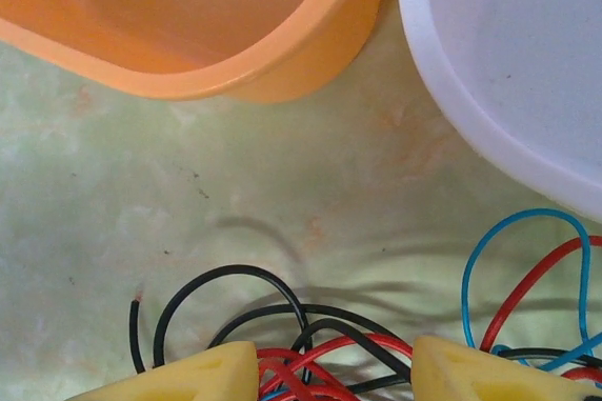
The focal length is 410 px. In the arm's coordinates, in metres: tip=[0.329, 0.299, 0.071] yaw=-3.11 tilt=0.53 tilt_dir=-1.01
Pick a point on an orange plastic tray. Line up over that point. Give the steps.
Orange plastic tray: at (259, 23)
Going straight down, the gripper lands at: (380, 301)
Error right in the image ≈ -0.041 m
Error up in the image ≈ 0.104 m
Image right, in the arm's axes = (cos(yaw), sin(yaw)) = (cos(-3.11), sin(-3.11)) = (-1.000, -0.032)
Image up, in the arm's axes = (-sin(yaw), cos(yaw)) = (0.032, -1.000)
Move = error right * image right + error up * image up = -0.041 * (-1.000, -0.032) + 0.104 * (0.032, -1.000) = (0.044, -0.103) m
New position = tip + move = (0.329, 0.299) + (0.044, -0.103) = (0.373, 0.196) m
Length of the move = sqrt(0.044^2 + (-0.103)^2) = 0.112 m
Already lined up (within 0.02 m)? 0.112 >= 0.02, so no
